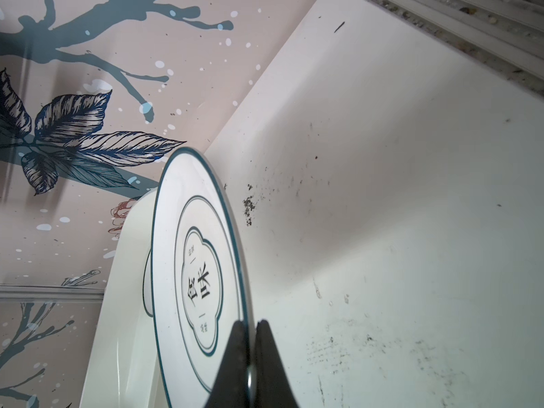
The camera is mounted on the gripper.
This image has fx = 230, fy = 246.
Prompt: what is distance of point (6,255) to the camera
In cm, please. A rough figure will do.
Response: approximately 60 cm

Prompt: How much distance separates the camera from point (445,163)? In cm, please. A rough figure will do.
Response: approximately 20 cm

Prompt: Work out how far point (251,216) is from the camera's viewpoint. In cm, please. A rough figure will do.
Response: approximately 36 cm

